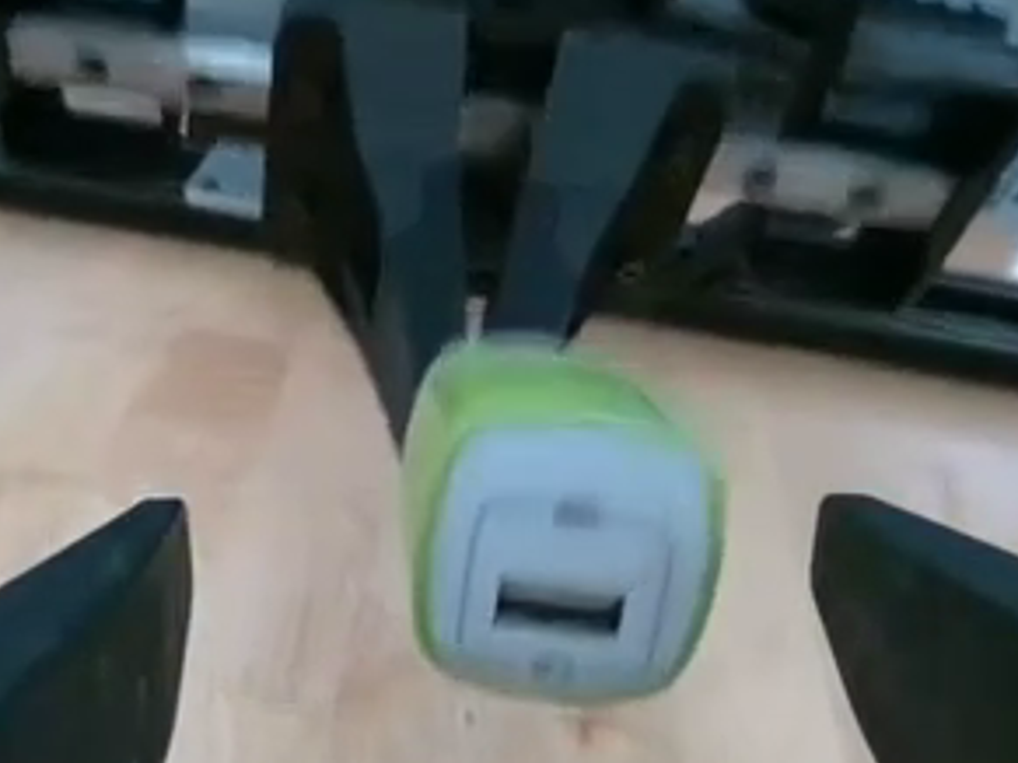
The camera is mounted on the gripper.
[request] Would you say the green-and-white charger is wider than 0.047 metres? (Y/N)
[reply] N.
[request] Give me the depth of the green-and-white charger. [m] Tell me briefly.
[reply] It's roughly 0.105 metres from the lens.
